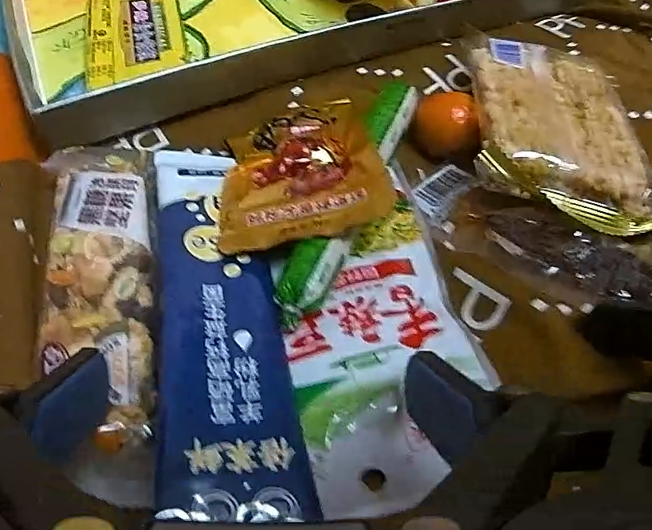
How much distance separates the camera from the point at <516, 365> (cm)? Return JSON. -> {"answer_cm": 18.6}
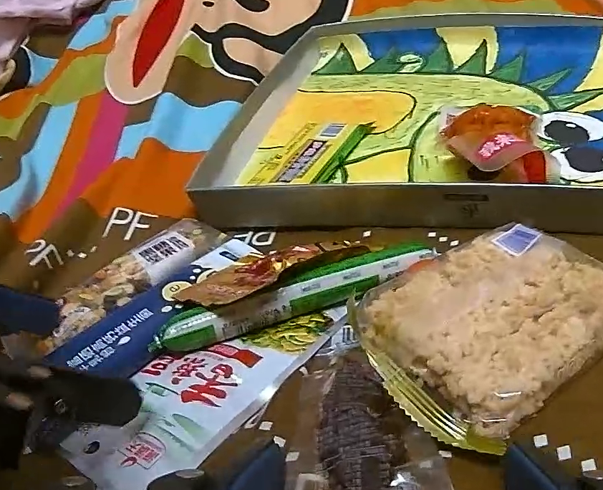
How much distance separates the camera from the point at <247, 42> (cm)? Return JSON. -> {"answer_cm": 50.6}
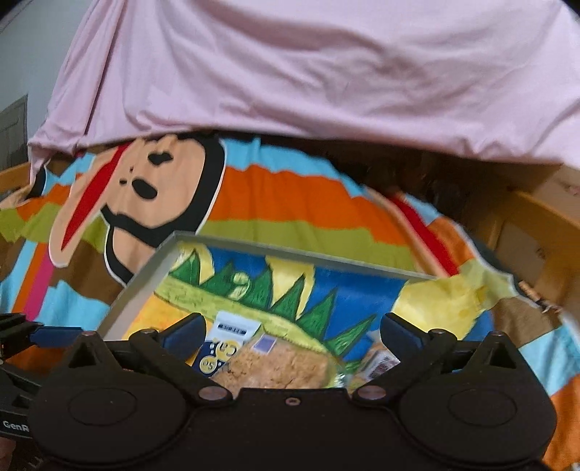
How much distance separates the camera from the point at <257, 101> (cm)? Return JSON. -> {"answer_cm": 38.1}
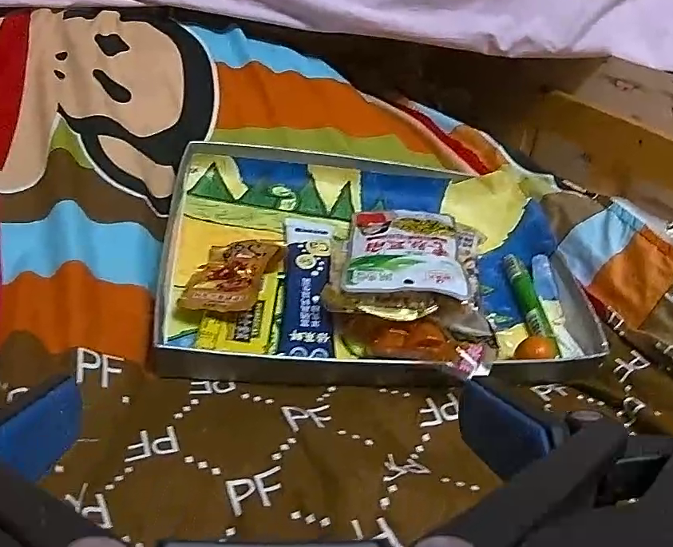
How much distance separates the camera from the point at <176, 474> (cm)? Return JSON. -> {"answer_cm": 31.6}
